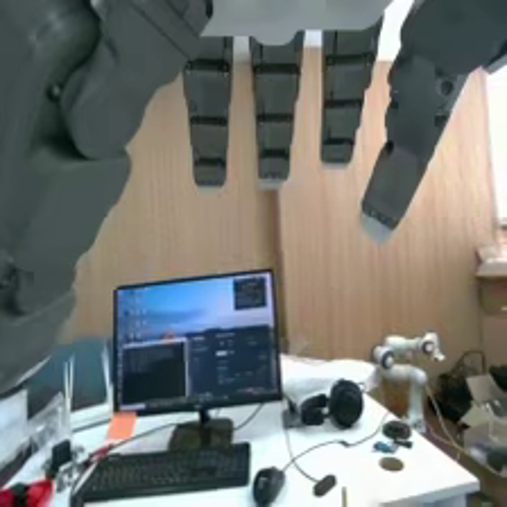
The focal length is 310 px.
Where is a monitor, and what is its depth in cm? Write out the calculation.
Pixel: (198, 340)
Opposite edges: (113, 351), (275, 335)
Size in the image = √((275 - 113)² + (351 - 335)²) = 163 px
Actual size ≈ 53.3 cm
Distance = focal length · actual size / size in the image = 310 · 53.3 / 163 = 101.4 cm
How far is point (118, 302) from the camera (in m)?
1.04
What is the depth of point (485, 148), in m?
3.01
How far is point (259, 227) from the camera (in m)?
2.81
